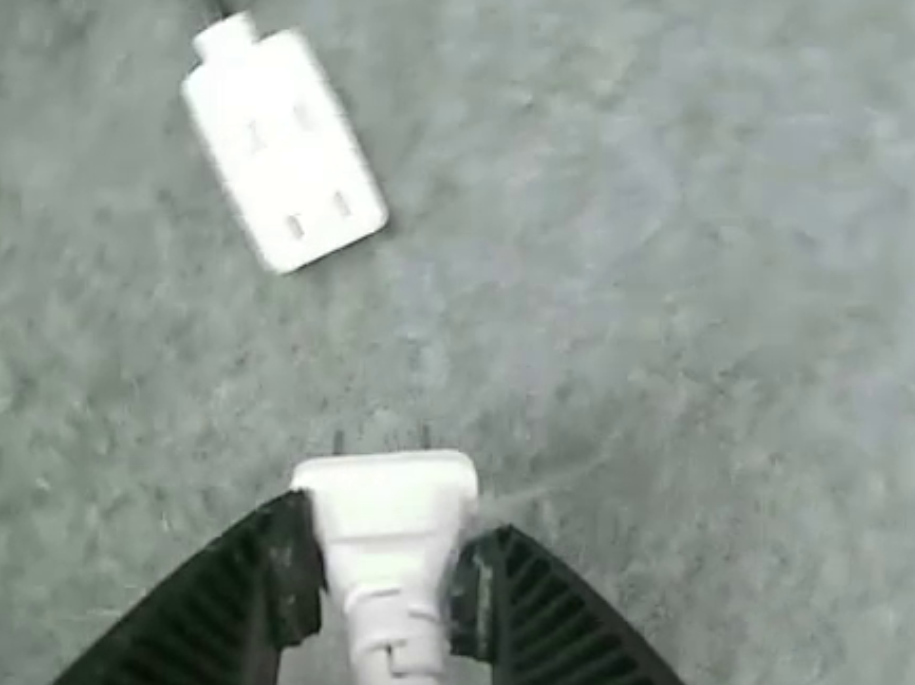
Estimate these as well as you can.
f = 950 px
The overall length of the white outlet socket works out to 6 cm.
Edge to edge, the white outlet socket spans 3 cm.
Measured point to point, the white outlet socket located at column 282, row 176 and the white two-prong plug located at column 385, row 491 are 11 cm apart.
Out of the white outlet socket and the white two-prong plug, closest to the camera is the white two-prong plug.
